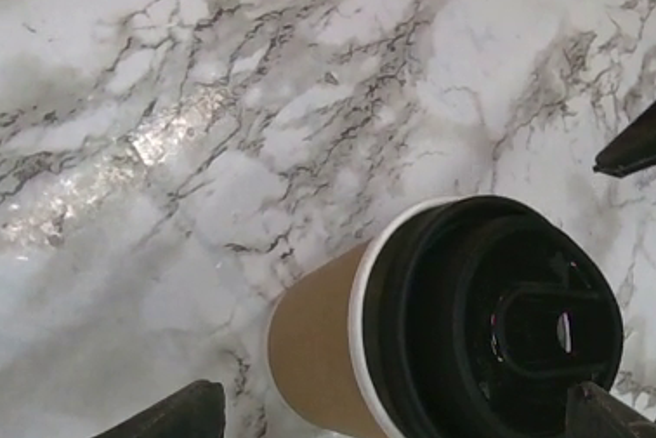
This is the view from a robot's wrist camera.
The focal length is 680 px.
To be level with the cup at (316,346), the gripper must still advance 5 centimeters.
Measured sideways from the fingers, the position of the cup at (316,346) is 3 centimeters left.
